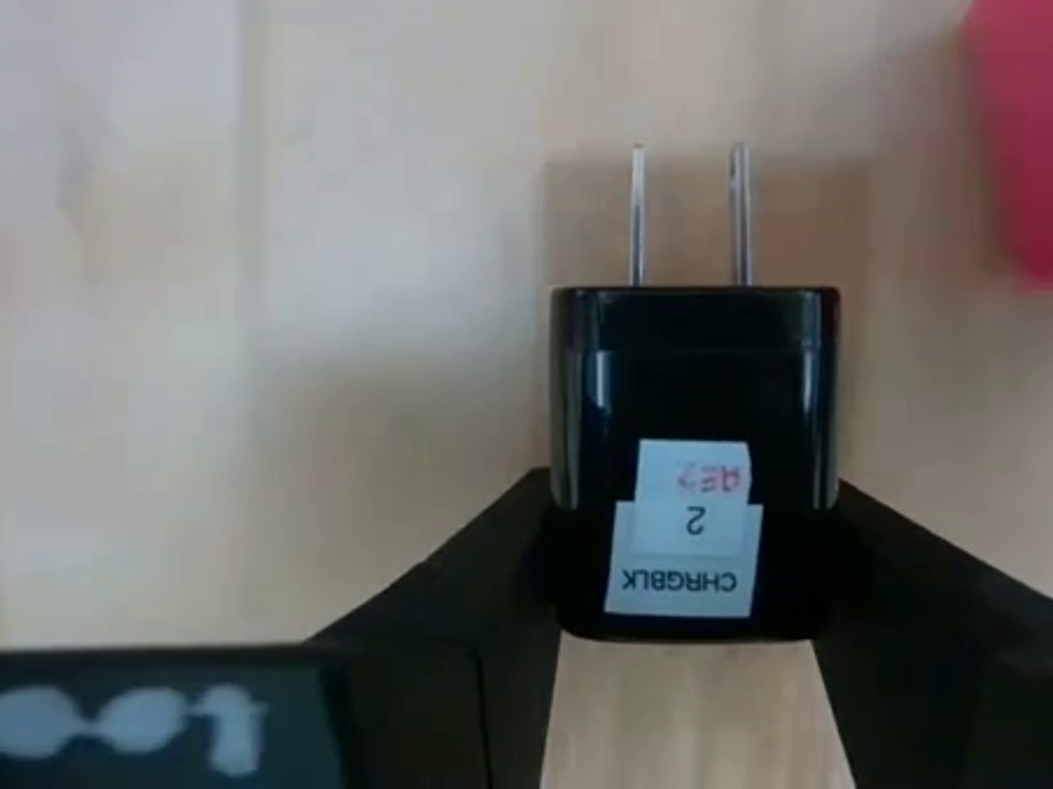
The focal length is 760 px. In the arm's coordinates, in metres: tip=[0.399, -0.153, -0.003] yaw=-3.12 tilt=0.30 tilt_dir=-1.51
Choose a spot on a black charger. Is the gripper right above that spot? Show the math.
Black charger: at (689, 458)
Going straight down, the gripper lands at: (689, 507)
Gap right in the image: about -0.003 m
Gap up in the image: about 0.011 m
Image right, in the arm's axes = (cos(yaw), sin(yaw)) = (cos(-3.12), sin(-3.12)) = (-1.000, -0.022)
Image up, in the arm's axes = (-sin(yaw), cos(yaw)) = (0.022, -1.000)
Move = gap right * image right + gap up * image up = -0.003 * (-1.000, -0.022) + 0.011 * (0.022, -1.000) = (0.003, -0.011) m
New position = tip + move = (0.399, -0.153) + (0.003, -0.011) = (0.402, -0.164) m
Distance to move = sqrt(0.003^2 + (-0.011)^2) = 0.011 m
Lined up (within 0.02 m)? 0.011 < 0.02, so yes
